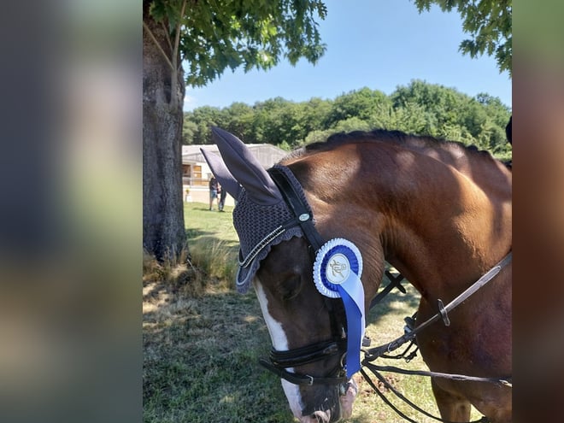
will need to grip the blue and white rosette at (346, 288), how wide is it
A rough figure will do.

about 4 in

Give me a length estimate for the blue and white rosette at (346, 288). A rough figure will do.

about 11 in

